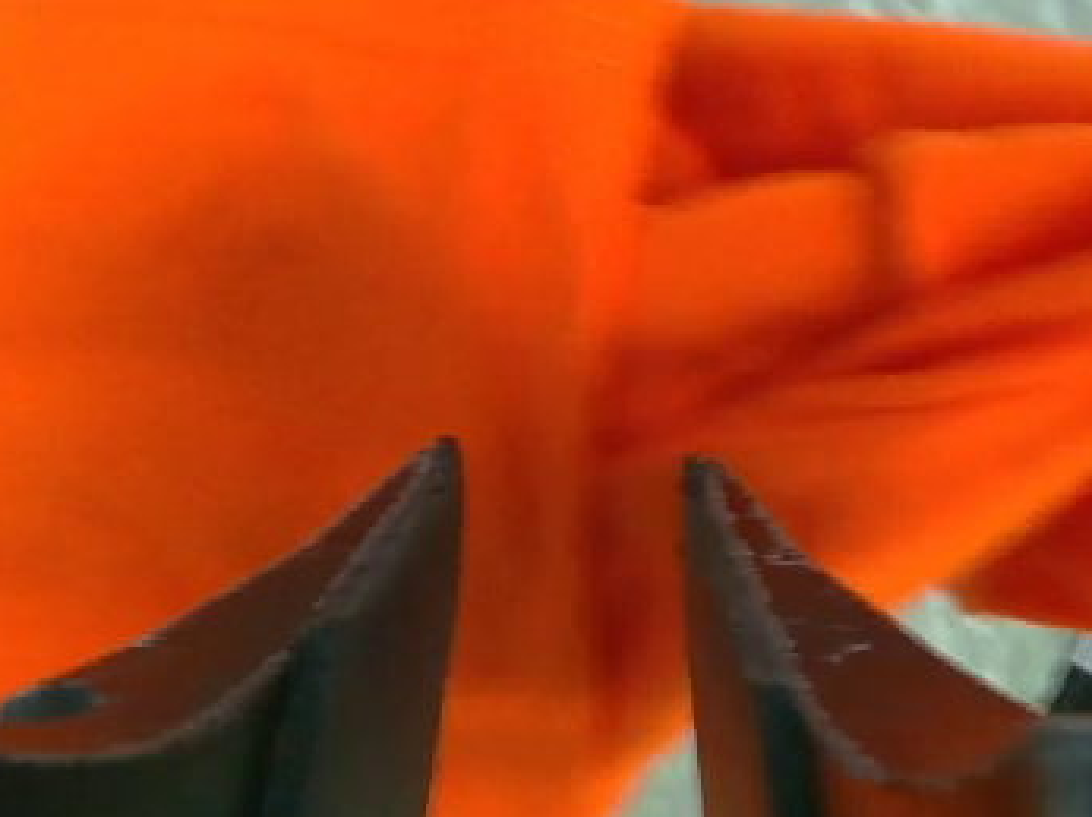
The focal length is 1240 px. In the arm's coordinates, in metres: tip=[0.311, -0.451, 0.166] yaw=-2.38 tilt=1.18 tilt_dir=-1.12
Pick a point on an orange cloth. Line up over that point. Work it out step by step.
Orange cloth: at (48, 263)
Spot straight below the gripper: (194, 517)
Error right in the picture ≈ -0.046 m
Error up in the picture ≈ 0.036 m
Picture right, in the arm's axes = (cos(yaw), sin(yaw)) = (cos(-2.38), sin(-2.38)) = (-0.724, -0.690)
Picture up, in the arm's axes = (-sin(yaw), cos(yaw)) = (0.690, -0.724)
Move = error right × picture right + error up × picture up = -0.046 × (-0.724, -0.690) + 0.036 × (0.690, -0.724) = (0.058, 0.006) m
Goal = tip + move = (0.311, -0.451) + (0.058, 0.006) = (0.369, -0.445) m
Distance to move = √(0.058² + 0.006²) = 0.058 m
Lined up to begin with (within 0.02 m)? 0.058 ≥ 0.02, so no
